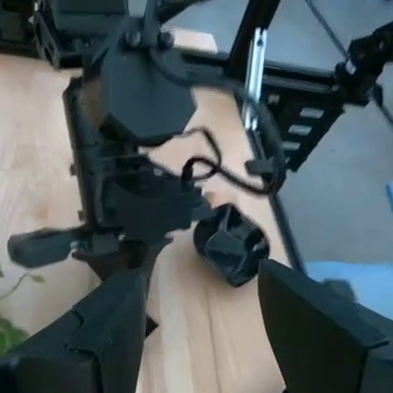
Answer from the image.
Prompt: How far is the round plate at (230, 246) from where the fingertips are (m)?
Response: 0.293

